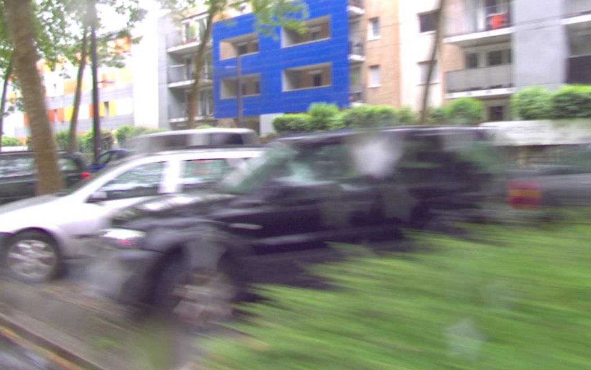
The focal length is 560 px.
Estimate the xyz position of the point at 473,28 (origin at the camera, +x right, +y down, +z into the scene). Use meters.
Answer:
(8.99, -7.64, 27.31)

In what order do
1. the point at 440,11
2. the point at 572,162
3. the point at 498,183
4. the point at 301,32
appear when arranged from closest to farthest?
the point at 498,183 → the point at 572,162 → the point at 440,11 → the point at 301,32

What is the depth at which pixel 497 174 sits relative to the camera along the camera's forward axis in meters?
5.31

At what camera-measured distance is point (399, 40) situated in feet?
105

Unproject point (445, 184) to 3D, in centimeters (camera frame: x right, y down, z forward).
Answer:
(142, -1, 521)

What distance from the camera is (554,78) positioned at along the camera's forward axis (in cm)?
2389

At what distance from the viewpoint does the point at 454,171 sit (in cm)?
514

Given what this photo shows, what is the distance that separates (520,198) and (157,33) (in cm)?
5244

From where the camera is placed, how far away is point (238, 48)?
3906cm

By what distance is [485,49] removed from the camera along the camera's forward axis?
28.0 metres

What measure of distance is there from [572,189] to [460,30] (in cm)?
2255

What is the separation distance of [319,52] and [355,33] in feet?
9.11

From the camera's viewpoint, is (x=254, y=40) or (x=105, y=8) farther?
(x=254, y=40)

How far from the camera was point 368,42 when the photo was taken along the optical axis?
33026 millimetres

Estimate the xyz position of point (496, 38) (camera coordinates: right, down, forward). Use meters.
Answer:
(10.24, -7.23, 27.52)

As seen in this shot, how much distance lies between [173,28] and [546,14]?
100ft

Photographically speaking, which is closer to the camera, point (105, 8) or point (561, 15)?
point (105, 8)

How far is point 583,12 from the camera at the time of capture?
23780mm

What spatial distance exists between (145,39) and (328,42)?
25.7m

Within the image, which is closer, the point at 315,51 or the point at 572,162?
the point at 572,162

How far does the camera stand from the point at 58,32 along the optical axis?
37145mm

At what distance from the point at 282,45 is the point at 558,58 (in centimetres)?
1770

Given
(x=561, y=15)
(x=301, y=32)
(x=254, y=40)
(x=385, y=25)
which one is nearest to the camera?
(x=561, y=15)
